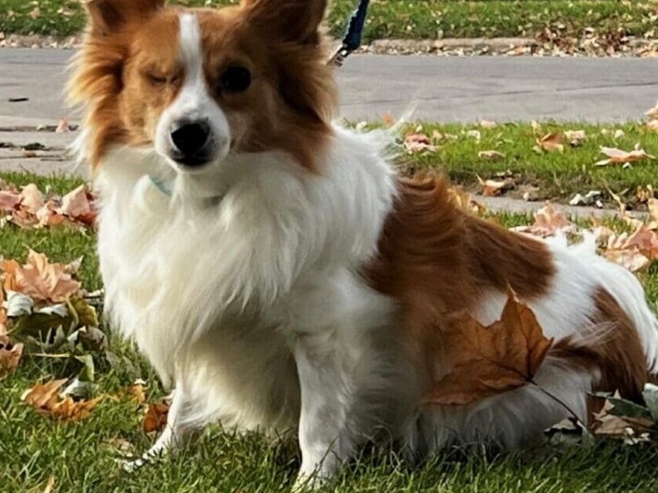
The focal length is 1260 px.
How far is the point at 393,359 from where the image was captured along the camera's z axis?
10.8 ft

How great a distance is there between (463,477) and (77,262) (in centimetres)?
214

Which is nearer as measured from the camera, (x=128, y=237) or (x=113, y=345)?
(x=128, y=237)

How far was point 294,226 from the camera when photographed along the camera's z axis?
3109 mm

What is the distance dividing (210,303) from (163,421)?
0.56 metres

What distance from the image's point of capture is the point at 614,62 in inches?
552

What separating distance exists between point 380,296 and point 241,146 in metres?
0.52

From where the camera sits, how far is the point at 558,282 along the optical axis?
349 centimetres

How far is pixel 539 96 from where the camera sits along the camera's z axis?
11.0 meters

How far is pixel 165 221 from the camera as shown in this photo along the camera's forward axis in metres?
3.22

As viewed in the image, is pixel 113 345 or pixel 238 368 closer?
pixel 238 368

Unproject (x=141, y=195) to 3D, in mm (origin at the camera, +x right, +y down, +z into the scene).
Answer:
(-476, -130, 3213)

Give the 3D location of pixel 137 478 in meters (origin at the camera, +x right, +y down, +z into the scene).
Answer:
(-0.44, 0.54, 2.92)

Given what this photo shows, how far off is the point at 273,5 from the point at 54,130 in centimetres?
608

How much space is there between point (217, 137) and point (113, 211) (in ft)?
1.51

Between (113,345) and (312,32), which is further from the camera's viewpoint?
(113,345)

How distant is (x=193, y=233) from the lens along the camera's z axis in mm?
3170

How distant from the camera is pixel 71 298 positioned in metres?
4.06

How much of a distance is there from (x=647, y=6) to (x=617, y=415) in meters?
17.2

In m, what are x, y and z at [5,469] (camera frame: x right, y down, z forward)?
(-0.75, 0.52, 2.94)

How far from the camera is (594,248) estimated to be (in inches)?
151
